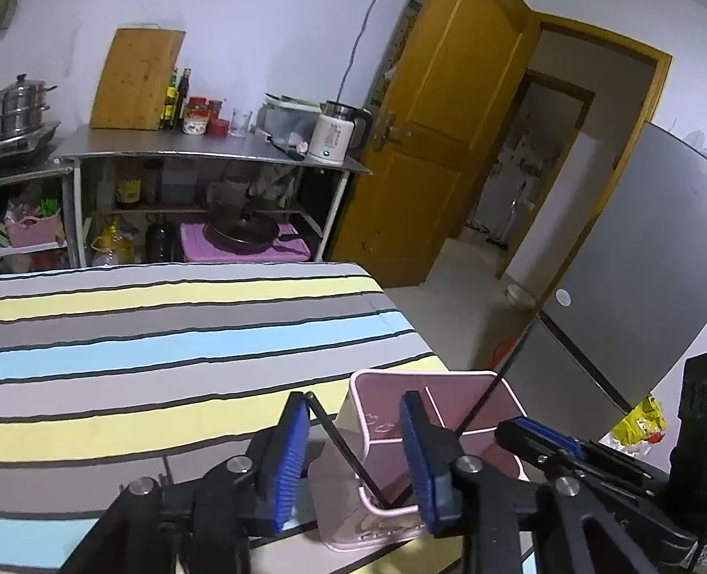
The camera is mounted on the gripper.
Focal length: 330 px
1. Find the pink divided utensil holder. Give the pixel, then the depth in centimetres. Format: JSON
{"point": [336, 500], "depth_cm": 21.1}
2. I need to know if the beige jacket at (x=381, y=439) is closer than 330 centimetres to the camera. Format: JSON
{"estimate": null}
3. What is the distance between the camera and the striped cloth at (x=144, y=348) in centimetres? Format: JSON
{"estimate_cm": 32.4}
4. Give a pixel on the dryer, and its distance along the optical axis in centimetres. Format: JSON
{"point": null, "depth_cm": null}
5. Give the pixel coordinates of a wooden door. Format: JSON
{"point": [443, 125]}
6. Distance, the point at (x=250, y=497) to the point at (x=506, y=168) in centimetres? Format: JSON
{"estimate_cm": 389.9}
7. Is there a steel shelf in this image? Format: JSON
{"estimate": true}
